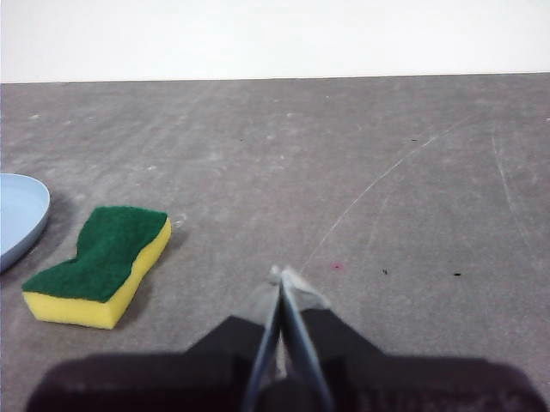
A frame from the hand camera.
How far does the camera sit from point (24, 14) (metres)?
0.740
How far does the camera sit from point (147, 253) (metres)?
0.305
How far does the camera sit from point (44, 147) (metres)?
0.534
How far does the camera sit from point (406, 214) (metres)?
0.363
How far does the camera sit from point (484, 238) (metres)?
0.328
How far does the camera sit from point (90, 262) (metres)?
0.279
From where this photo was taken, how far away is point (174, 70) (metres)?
0.772
